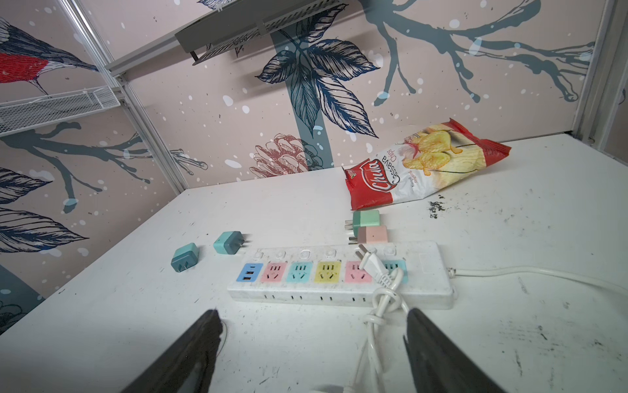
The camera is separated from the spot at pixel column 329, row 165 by 69.7cm.
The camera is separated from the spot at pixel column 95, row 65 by 68.1cm.
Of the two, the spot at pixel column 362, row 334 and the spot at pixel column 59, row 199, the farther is the spot at pixel column 59, row 199.
